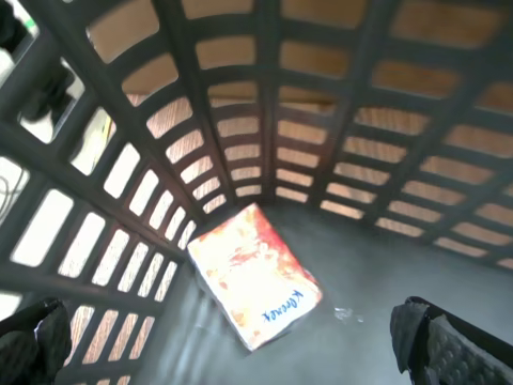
How far does the arm still need to advance before the fingertips are even with the red packet?
Answer: 3.5 inches.
